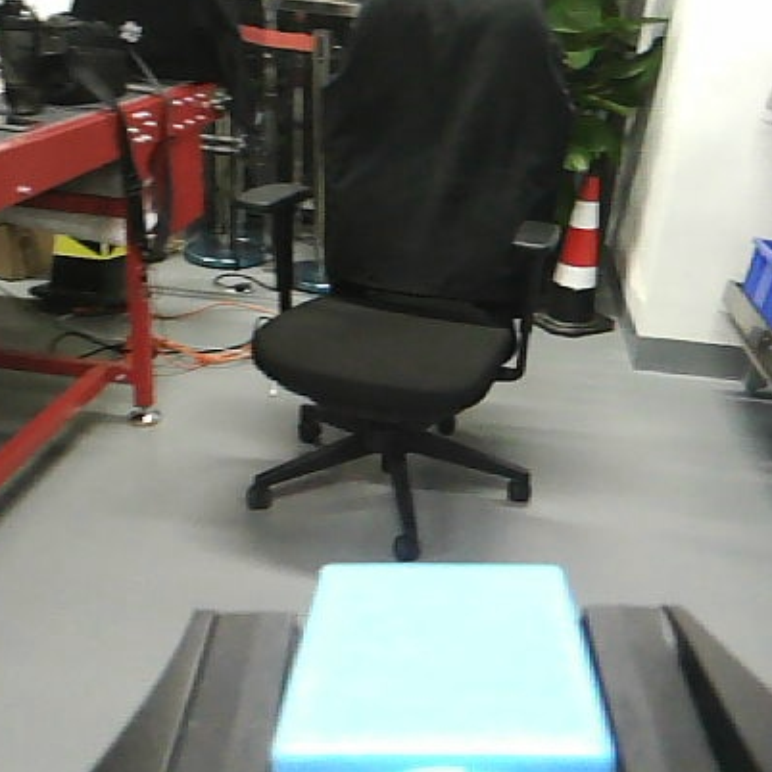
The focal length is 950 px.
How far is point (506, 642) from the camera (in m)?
0.096
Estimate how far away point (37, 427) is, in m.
2.009
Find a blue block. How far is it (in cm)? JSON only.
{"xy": [444, 744], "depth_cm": 8.1}
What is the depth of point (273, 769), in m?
0.083
